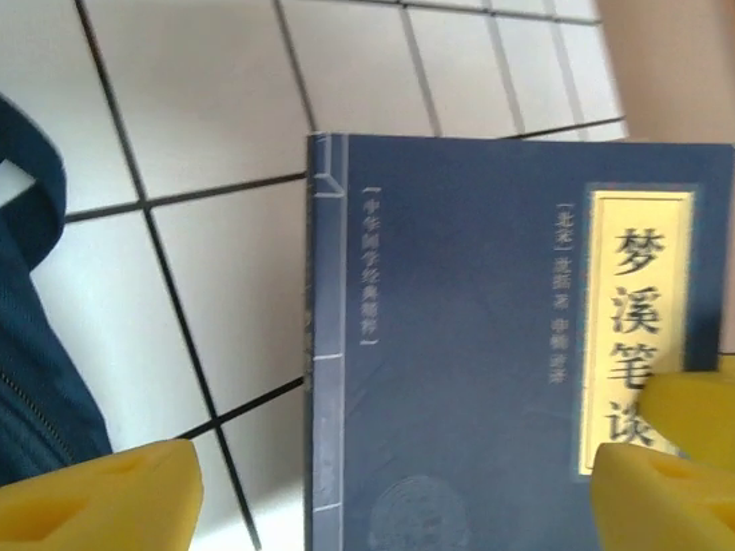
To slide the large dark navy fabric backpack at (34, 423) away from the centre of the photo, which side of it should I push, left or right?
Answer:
right
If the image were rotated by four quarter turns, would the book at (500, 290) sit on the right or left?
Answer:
right
